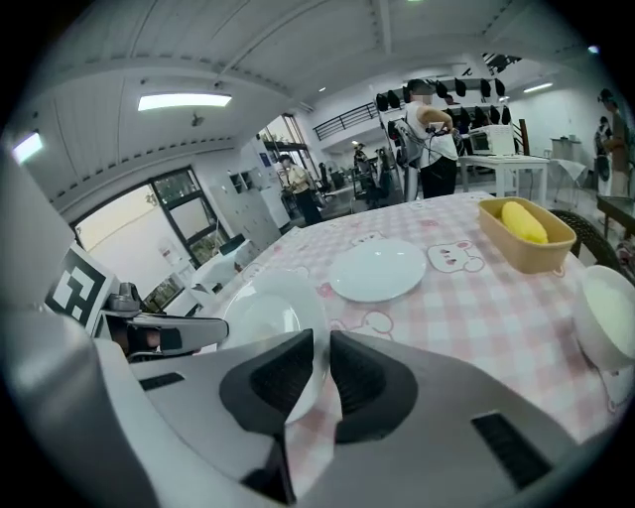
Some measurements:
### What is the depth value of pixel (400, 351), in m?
Its depth is about 0.070 metres.

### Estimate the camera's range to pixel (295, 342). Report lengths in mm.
I'd estimate 87 millimetres.

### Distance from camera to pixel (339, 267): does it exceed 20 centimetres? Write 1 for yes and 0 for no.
1

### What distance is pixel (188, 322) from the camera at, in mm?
Roughly 108 millimetres from the viewpoint.

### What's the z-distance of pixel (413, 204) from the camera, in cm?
Pixel (413, 204) sits about 40.5 centimetres away.

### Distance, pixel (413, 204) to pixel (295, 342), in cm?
Roughly 48.6 centimetres in a straight line.

